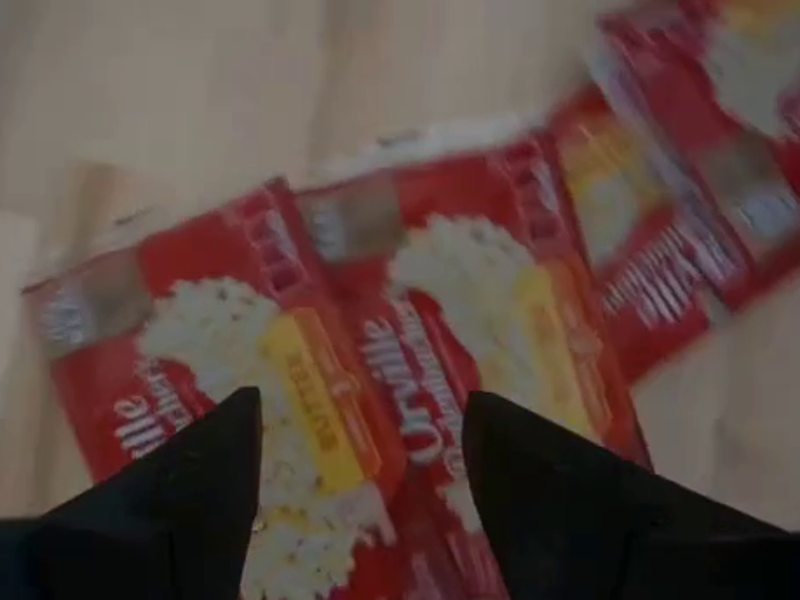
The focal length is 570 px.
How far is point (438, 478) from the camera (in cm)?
19.0
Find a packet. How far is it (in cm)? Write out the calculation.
Position in the image: (441, 234)
Edge pixels: (387, 402), (603, 335)
Size in pixels = √((603 − 387)² + (402 − 335)²) = 226 px
Actual size ≈ 8.3 cm
Depth = focal length × actual size / size in pixels = 570 × 8.3 / 226 = 20.9 cm
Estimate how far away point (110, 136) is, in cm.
21.6
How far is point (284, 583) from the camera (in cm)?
17.9
